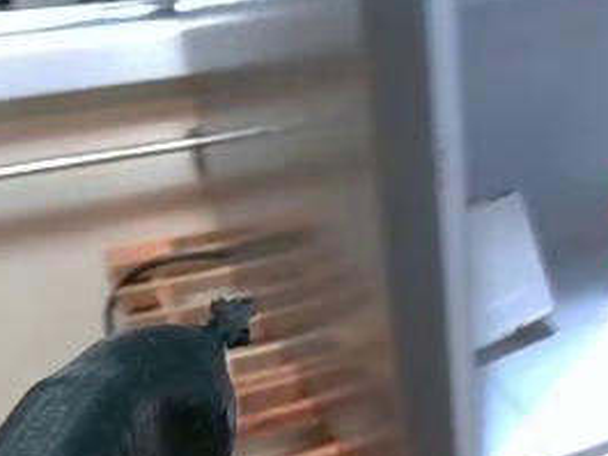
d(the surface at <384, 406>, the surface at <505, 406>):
7.5 centimeters
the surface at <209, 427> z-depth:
9.4 centimeters
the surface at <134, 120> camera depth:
74.3 centimeters
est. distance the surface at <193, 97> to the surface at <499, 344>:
34.6 centimeters
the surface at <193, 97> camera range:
72.9 centimeters
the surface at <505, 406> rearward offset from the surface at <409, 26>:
12.3 centimeters
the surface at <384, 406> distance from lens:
39.5 centimeters
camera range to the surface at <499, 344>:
48.4 centimeters
